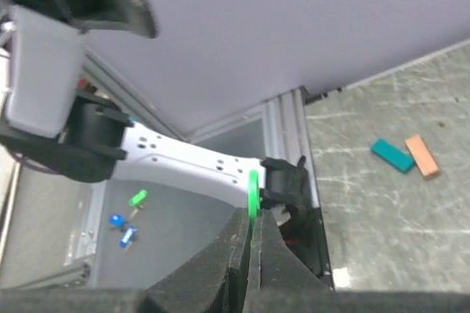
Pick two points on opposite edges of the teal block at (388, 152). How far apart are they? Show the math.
Real size ~ 7.3 cm
Opposite edges: (375, 143), (411, 167)
Apparent size = sqrt((411 - 375)**2 + (167 - 143)**2) = 43 px
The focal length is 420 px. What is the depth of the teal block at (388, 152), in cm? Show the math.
Distance from the camera = focal length * real size / apparent size = 420 * 7.3 / 43 = 71.3 cm
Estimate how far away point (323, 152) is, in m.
0.77
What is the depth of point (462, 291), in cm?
55.2
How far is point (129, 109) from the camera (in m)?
0.84
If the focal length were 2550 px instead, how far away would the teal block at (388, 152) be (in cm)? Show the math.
Distance from the camera = focal length * real size / apparent size = 2550 * 7.3 / 43 = 432.9 cm
